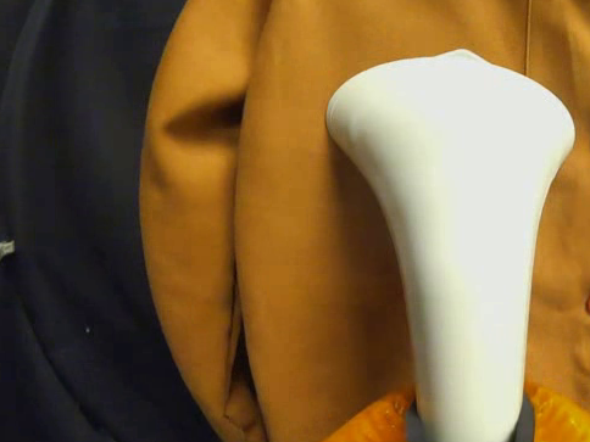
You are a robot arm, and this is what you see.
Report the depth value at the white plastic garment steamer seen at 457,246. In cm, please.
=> about 9.9 centimeters
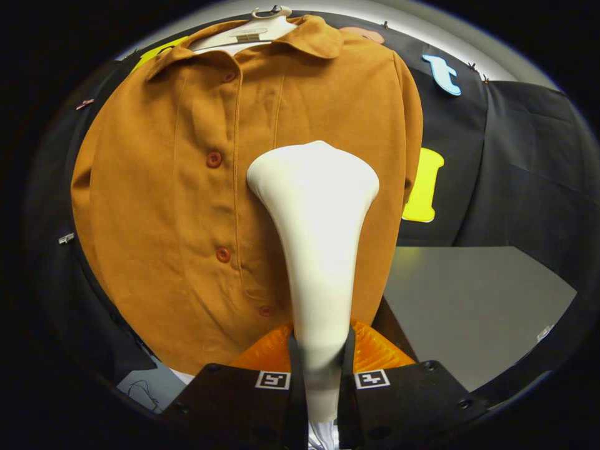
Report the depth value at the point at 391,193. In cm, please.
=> about 17.4 centimeters
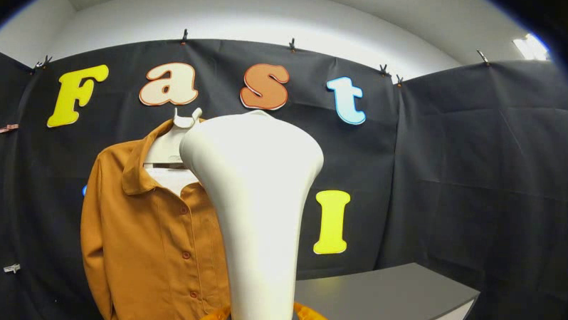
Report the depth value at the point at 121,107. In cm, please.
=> about 73.4 centimeters
